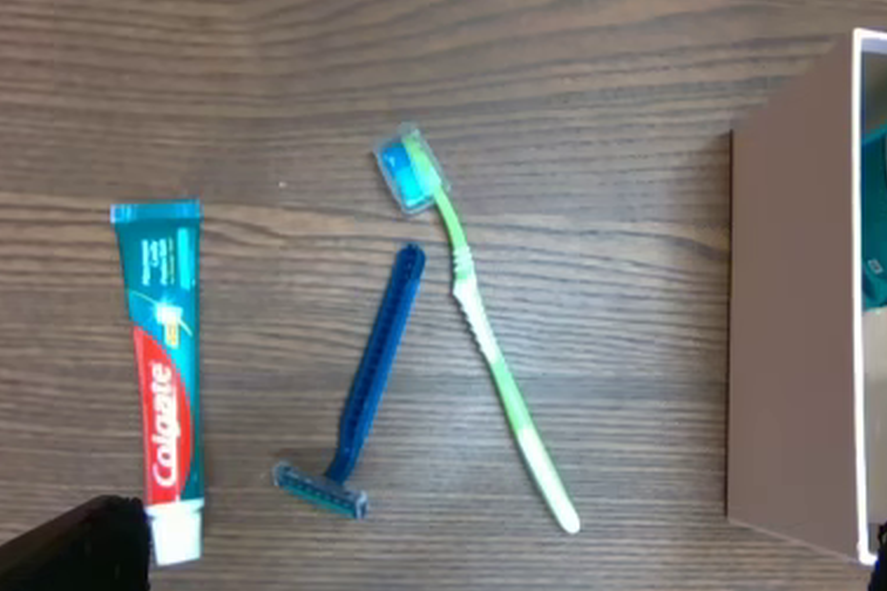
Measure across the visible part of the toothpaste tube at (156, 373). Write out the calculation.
Actual span ≈ 14.3 cm
Endpoints: (155, 205), (159, 564)
Apparent span = √((159 - 155)² + (564 - 205)²) = 359 px
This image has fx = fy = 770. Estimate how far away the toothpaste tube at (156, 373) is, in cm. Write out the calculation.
Distance = focal length × actual span / apparent span = 770 × 14.3 / 359 = 30.7 cm
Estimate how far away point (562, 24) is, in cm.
37.0
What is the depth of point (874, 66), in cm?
29.2
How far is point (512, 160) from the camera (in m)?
0.35
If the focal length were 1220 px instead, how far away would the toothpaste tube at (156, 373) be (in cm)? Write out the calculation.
Distance = focal length × actual span / apparent span = 1220 × 14.3 / 359 = 48.6 cm
